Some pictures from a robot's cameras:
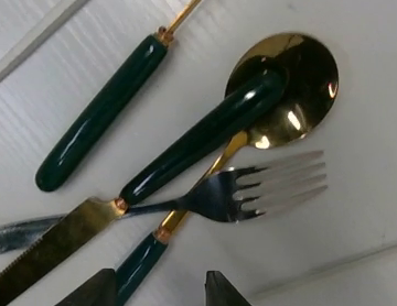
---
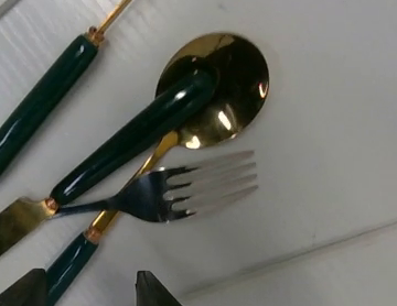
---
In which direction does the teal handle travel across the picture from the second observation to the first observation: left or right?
right
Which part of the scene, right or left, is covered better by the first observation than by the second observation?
left
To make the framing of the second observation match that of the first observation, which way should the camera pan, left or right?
left
